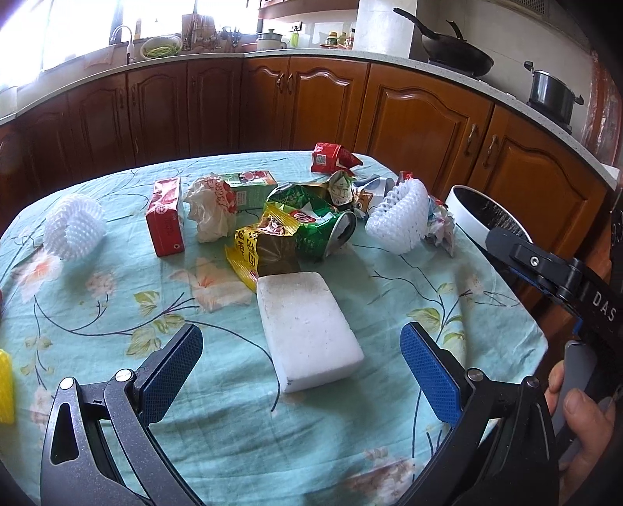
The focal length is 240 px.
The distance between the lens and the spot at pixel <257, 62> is 39.4 inches.
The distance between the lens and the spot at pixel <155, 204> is 7.6 inches.
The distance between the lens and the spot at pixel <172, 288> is 7.2 inches.
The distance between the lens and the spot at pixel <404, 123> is 25.9 inches.
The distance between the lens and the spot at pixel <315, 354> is 5.0 inches.
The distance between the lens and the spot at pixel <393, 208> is 8.8 inches.
